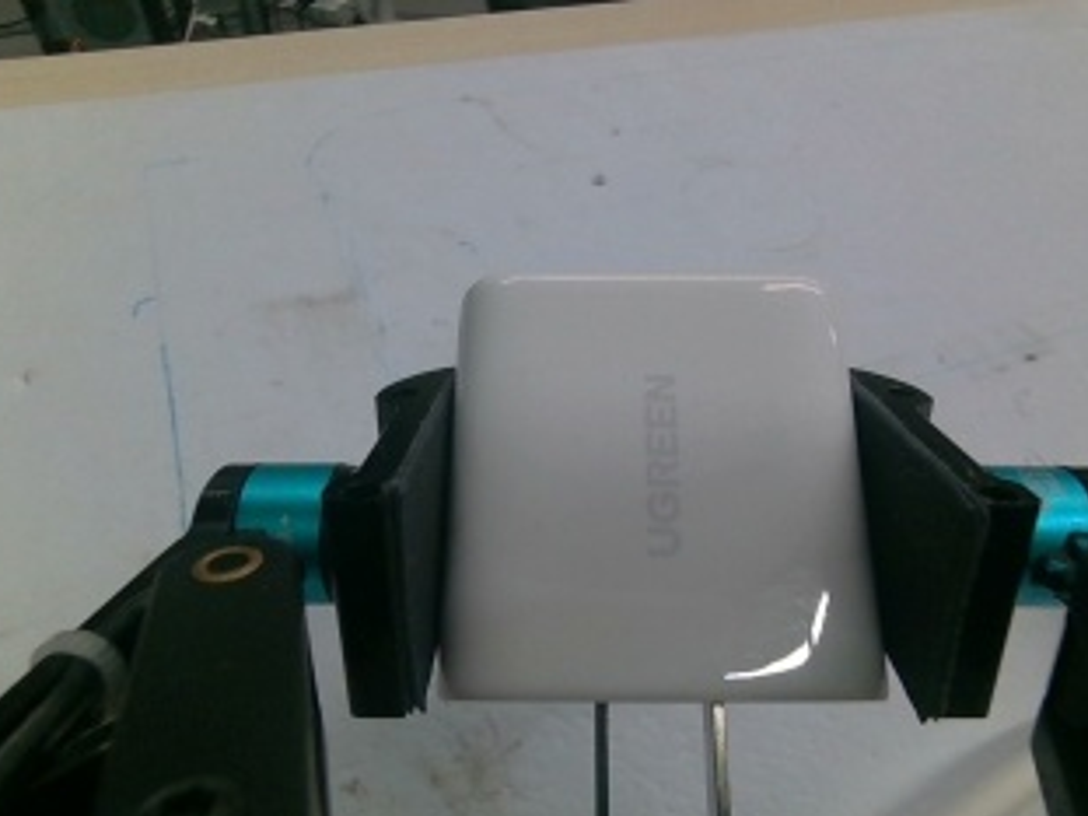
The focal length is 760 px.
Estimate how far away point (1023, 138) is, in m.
0.313
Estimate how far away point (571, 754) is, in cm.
14.6
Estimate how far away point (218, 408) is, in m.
0.191
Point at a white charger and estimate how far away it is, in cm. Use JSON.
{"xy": [662, 558], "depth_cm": 8.8}
